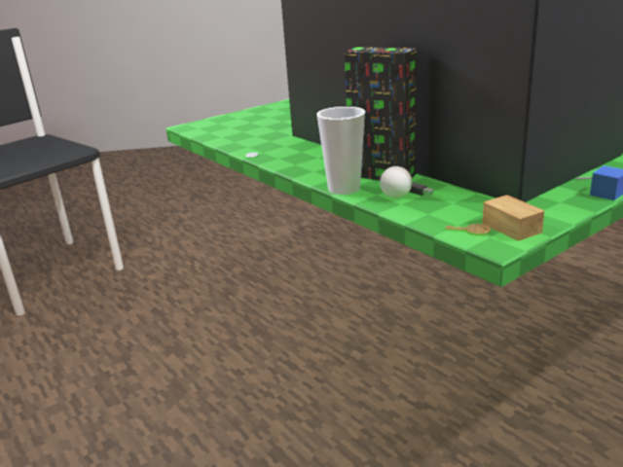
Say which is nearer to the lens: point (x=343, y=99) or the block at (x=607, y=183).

the block at (x=607, y=183)

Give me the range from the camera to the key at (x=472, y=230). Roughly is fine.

72 centimeters

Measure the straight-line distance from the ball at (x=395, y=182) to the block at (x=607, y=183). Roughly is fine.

27 centimeters

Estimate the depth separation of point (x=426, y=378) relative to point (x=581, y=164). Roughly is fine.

74 centimeters

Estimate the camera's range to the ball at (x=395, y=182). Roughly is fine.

81 centimeters

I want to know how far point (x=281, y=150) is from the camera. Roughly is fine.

106 centimeters

